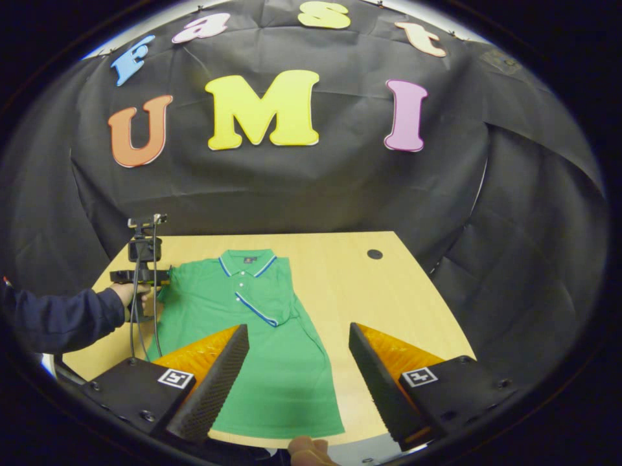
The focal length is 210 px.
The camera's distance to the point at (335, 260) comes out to 65.0 cm.
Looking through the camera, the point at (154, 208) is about 62.7 cm away.
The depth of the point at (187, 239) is 72.0 cm.
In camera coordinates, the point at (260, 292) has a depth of 50.7 cm.
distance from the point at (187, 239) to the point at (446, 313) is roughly 92.6 cm
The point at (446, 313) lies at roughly 43.5 cm from the camera.
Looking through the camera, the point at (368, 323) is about 43.1 cm away.
